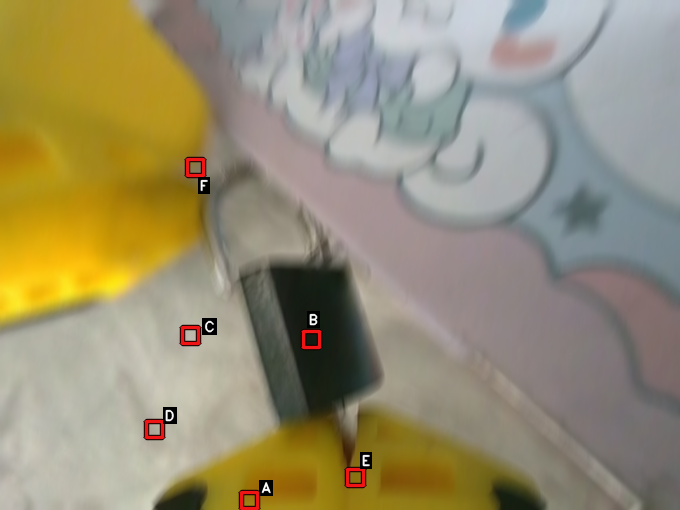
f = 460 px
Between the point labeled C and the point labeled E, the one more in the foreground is the point labeled E.
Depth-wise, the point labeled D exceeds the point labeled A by ten centimetres.
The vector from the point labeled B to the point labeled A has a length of three centimetres.
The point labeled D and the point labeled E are thirteen centimetres apart.
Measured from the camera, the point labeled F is nine centimetres away.
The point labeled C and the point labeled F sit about ten centimetres from each other.
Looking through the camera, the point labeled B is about eight centimetres away.
